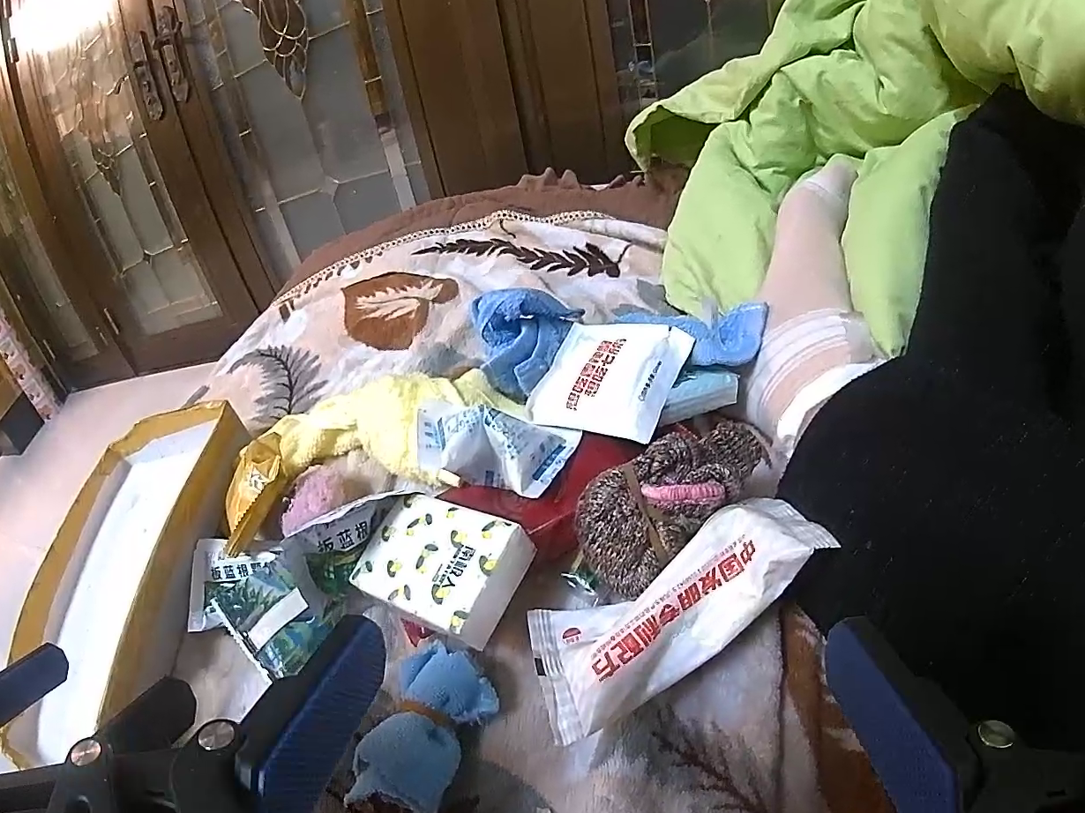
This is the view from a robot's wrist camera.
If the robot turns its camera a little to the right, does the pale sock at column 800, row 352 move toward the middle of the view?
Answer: Yes
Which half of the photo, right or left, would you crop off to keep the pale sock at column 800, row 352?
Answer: Left
